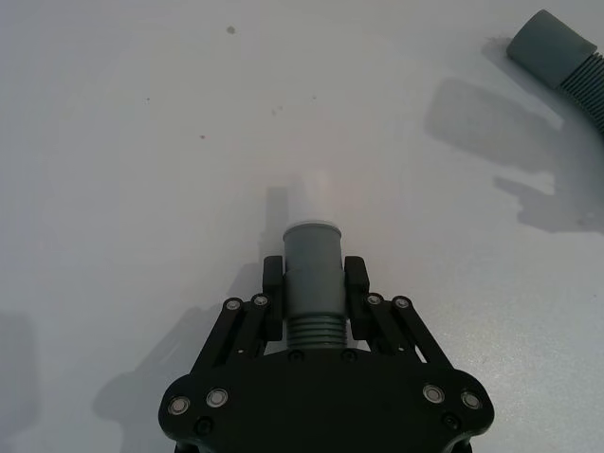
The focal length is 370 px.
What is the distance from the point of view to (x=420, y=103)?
23.2cm

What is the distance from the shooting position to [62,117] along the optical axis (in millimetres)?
201

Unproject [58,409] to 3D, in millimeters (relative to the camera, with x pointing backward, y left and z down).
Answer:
(-159, 106, 80)

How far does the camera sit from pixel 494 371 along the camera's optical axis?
177mm

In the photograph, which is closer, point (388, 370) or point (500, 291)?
point (388, 370)

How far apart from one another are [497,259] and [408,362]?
0.12 metres

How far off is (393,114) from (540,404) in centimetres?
17.1

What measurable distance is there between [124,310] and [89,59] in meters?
0.15

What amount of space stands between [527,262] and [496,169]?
0.187 feet

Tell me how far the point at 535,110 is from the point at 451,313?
0.15 m

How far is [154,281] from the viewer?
0.589 feet

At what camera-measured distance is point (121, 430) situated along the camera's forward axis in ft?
0.52

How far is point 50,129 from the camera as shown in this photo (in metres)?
0.20

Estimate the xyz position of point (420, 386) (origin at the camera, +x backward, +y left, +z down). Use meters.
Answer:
(-0.105, -0.034, 0.045)

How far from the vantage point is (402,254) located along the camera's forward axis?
19.3 cm

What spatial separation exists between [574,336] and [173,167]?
224 millimetres

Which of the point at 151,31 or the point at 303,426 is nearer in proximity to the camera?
the point at 303,426

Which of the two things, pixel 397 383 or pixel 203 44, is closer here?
pixel 397 383

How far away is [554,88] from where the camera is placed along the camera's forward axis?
0.795ft

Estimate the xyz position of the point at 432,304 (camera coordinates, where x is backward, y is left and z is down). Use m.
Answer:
(-0.185, -0.065, 0.039)

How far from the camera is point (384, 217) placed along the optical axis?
200 millimetres
